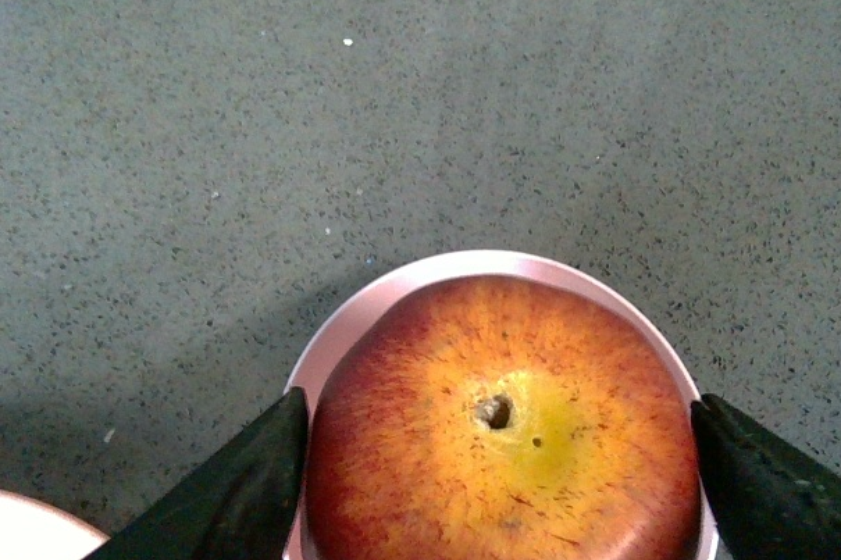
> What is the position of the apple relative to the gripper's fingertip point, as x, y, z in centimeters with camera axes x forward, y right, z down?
(-2.0, 0.0, 0.4)
